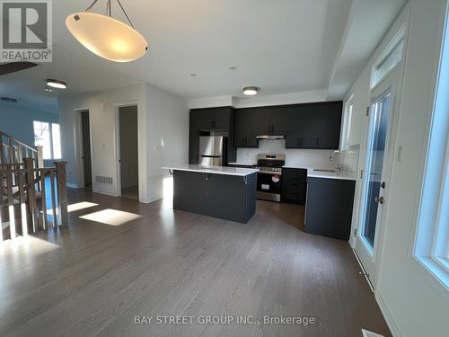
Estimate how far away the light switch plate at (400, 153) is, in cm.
141.2
